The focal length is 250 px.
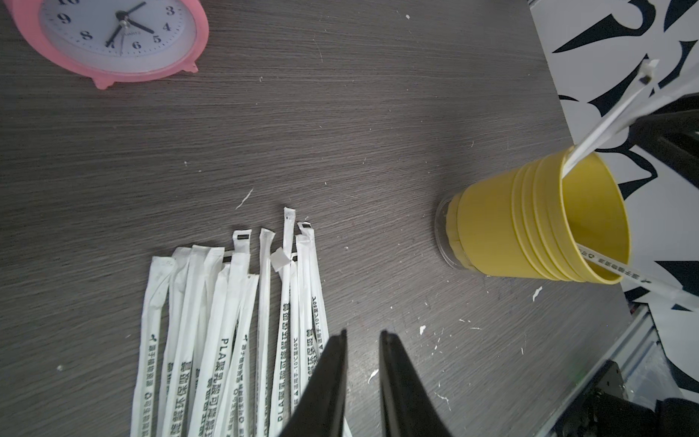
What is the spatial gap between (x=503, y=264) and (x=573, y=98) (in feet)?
1.902

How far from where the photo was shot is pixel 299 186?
0.866 feet

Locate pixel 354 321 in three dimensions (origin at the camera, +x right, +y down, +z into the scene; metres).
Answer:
(0.007, 0.100, 0.268)

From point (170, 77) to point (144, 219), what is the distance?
122 millimetres

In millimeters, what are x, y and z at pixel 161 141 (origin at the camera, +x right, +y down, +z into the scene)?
(-161, -63, 220)

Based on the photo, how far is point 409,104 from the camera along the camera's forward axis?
34.8 cm

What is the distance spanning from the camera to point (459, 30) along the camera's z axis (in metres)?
0.429

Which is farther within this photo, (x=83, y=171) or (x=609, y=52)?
(x=609, y=52)

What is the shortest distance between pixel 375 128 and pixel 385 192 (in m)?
0.079

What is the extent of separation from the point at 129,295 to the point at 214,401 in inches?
3.88

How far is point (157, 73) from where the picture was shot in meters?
0.216

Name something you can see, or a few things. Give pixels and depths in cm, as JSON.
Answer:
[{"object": "pink alarm clock", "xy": [109, 29], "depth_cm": 17.5}, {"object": "yellow cup", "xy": [538, 224], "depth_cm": 21.1}]

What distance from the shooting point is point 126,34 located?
18.3 centimetres

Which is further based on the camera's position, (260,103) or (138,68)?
(260,103)

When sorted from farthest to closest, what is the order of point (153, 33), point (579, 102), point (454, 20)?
point (579, 102)
point (454, 20)
point (153, 33)

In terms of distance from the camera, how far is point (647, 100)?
6.60 inches

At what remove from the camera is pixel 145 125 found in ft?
0.712

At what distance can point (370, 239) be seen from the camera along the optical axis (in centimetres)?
29.0
